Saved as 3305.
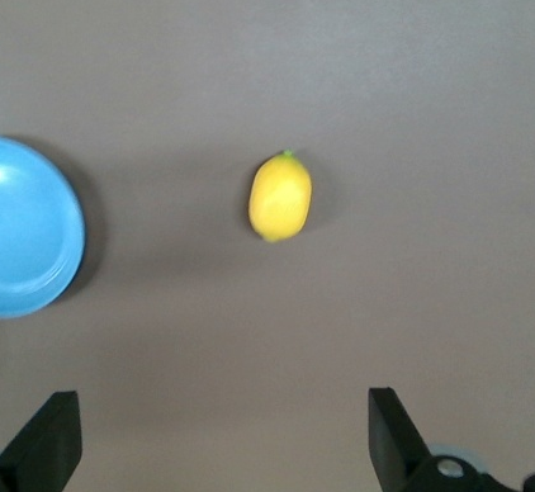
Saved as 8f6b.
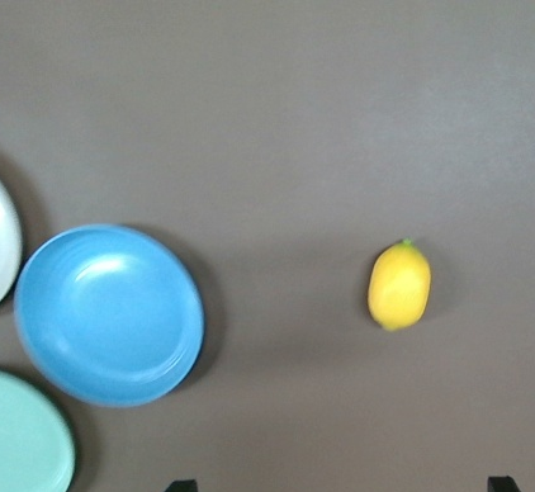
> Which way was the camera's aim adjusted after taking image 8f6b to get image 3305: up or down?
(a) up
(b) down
b
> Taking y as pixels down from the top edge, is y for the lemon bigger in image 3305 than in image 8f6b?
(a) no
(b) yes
a
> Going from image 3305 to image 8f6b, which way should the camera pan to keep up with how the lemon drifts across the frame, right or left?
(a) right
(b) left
a
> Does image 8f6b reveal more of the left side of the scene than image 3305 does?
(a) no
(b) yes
b
